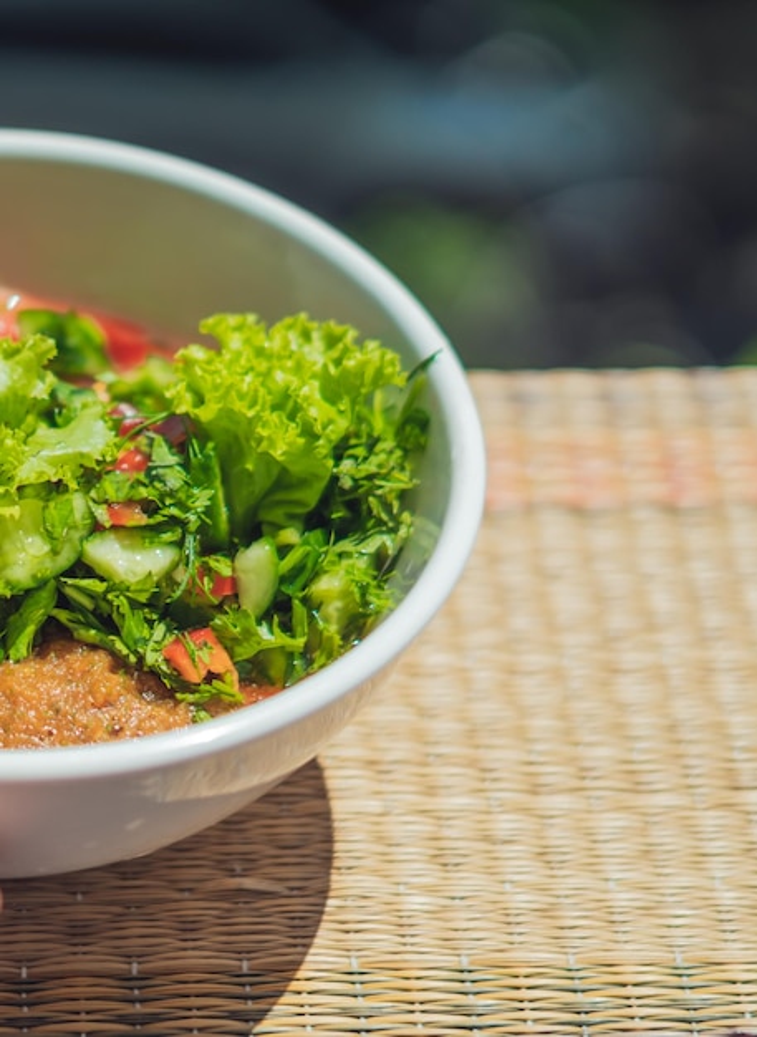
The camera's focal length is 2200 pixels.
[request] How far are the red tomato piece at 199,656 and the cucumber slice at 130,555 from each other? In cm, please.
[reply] The direct distance between the red tomato piece at 199,656 and the cucumber slice at 130,555 works out to 3.2 cm.
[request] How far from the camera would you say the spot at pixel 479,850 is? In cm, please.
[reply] Measured from the camera, the spot at pixel 479,850 is 60.9 cm away.
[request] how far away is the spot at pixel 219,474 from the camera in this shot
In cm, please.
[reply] Relative to the camera, the spot at pixel 219,474 sits at a depth of 58.0 cm.
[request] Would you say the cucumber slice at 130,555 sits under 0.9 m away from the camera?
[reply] Yes
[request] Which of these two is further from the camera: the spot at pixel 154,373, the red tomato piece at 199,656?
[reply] Between the red tomato piece at 199,656 and the spot at pixel 154,373, the one that lies farther from the camera is the spot at pixel 154,373.
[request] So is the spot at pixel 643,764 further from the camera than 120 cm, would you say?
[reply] No
